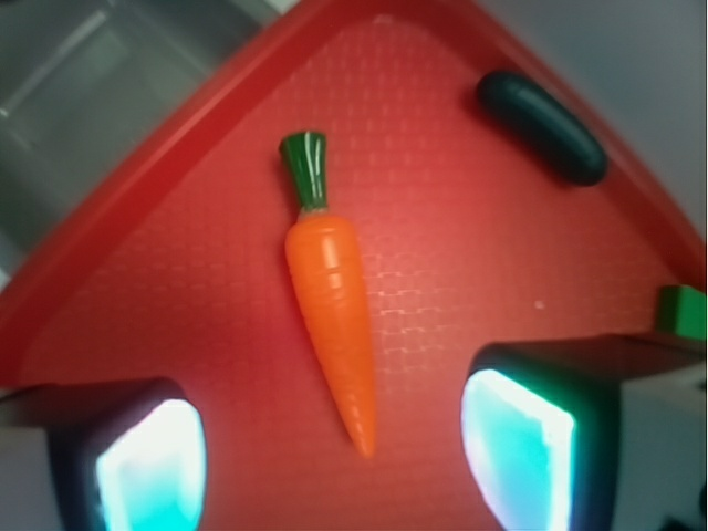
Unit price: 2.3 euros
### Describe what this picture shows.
A toy-like orange carrot with a green top lies in a red tray near a dark oblong object, with two brightly lit gripper fingers at the bottom.

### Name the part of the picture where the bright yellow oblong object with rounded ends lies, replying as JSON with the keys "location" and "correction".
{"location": "upper right", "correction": "The oblong object with rounded ends is very dark, not bright yellow."}

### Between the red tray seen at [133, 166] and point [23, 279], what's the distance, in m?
0.056 m

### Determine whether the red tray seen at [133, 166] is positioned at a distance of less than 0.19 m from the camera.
Yes

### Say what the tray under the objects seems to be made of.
It seems to be made of plastic.

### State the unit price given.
The unit price is 2.3 euros.

